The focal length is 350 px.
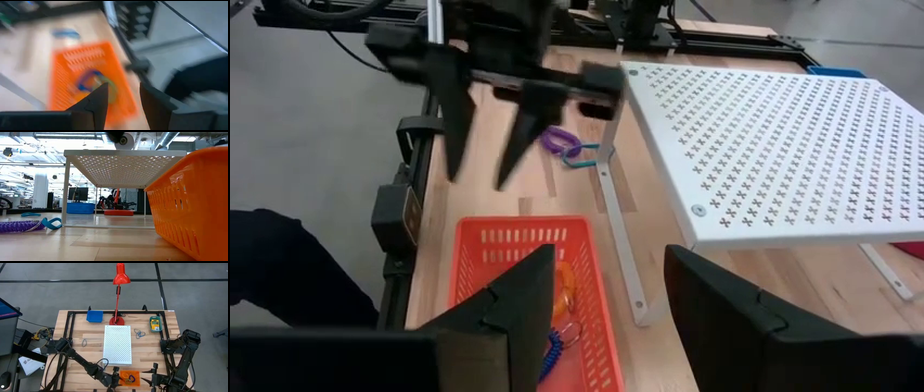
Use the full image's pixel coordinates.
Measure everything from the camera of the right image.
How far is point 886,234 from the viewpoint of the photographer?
240 mm

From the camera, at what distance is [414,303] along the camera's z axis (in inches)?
11.72

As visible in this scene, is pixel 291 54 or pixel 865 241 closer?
pixel 865 241

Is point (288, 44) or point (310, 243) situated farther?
point (288, 44)

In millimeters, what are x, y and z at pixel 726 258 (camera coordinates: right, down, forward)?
(160, 65, 377)

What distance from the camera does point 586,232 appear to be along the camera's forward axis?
302 mm

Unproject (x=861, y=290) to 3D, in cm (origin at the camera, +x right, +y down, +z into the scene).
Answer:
(30.5, 10.0, 37.5)

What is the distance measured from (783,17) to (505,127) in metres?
4.45

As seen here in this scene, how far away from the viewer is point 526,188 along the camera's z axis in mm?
405

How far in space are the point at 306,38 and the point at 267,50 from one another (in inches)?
9.29

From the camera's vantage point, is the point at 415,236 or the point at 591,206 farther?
the point at 591,206

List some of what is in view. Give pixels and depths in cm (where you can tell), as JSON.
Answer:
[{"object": "tray", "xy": [486, 254], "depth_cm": 31.9}, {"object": "purple-blue coil", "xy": [551, 351]}]

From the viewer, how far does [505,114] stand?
0.49 m

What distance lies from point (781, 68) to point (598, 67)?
2.197 feet

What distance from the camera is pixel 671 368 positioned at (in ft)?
0.96

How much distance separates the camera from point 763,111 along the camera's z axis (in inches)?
12.82

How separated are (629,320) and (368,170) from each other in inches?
61.86

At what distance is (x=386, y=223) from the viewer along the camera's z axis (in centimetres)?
28.8
